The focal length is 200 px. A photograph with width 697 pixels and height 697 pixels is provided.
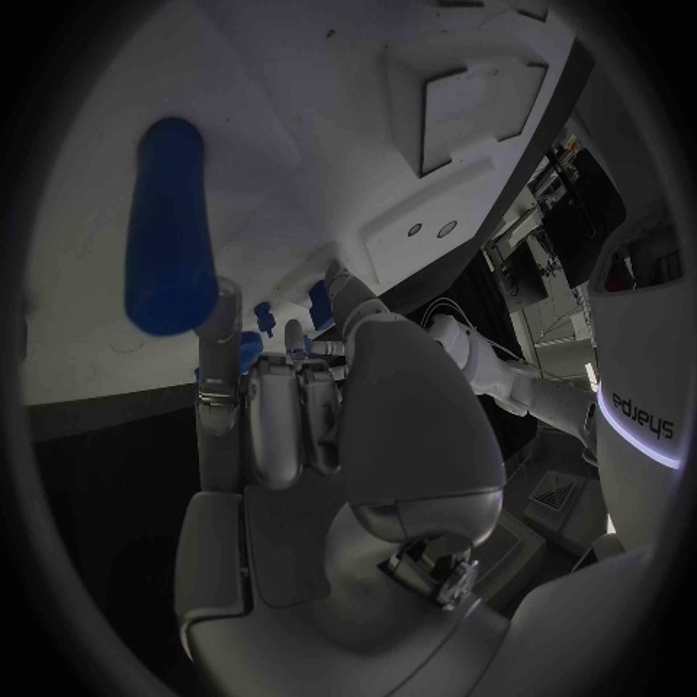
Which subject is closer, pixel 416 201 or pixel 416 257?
pixel 416 201

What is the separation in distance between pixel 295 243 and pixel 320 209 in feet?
0.074

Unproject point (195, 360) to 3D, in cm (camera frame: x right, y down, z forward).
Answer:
(-14.1, 1.0, 15.2)

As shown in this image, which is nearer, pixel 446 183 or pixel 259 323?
pixel 446 183

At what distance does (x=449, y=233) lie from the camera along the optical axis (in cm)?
17.2

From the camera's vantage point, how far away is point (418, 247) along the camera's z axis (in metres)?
0.176

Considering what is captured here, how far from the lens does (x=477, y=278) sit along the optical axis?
47.58 inches

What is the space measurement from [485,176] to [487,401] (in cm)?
146.1

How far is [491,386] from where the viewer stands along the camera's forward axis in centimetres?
39.3

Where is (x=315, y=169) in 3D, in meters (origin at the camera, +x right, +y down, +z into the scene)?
(-0.012, -0.060, 0.068)

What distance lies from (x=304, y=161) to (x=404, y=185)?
6.7cm

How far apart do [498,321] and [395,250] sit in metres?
1.433

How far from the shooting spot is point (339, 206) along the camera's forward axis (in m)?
0.095

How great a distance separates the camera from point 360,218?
0.367 feet

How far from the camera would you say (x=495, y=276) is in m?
1.183

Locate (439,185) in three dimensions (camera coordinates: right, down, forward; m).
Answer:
(0.065, -0.089, 0.107)

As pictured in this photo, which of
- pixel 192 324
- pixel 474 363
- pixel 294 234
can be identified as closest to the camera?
pixel 192 324

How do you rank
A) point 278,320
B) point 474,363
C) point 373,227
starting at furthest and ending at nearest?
1. point 474,363
2. point 278,320
3. point 373,227

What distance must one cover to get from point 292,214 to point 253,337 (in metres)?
0.117

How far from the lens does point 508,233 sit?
1.141 meters

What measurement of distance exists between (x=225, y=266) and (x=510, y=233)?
74.08 inches

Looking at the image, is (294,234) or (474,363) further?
(474,363)

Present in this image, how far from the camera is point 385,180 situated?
0.297ft
